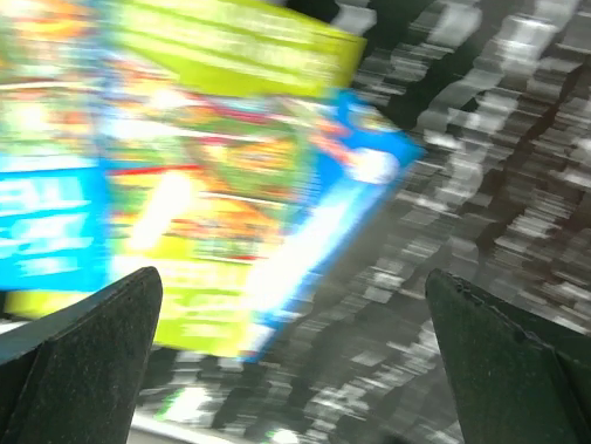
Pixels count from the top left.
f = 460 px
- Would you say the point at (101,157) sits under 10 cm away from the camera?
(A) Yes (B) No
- B
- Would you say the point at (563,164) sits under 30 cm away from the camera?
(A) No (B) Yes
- A
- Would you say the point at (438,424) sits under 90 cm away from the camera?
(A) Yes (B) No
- A
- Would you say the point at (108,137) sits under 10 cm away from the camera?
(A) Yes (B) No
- B
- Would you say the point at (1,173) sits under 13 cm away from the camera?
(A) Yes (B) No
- B
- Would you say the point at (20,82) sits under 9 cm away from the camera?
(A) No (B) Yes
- A
